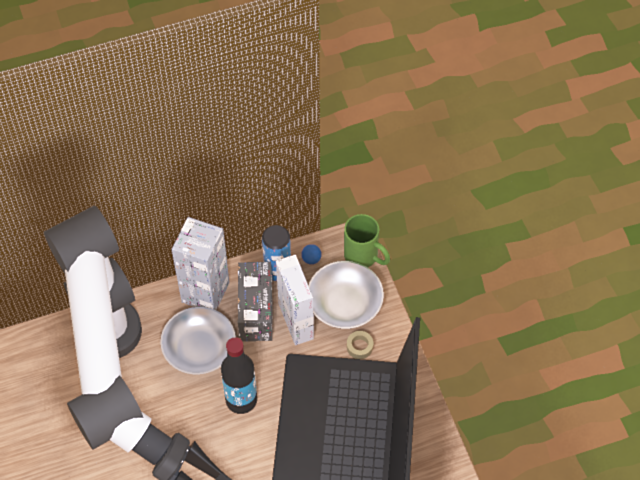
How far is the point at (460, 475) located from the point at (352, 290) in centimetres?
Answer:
Roughly 42 cm in a straight line.
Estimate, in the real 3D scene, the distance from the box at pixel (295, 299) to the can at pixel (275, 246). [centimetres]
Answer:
Around 14 cm, point to point.
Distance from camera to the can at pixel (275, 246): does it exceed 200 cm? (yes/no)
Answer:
yes
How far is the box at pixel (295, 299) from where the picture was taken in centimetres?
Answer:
Estimated at 265 cm.
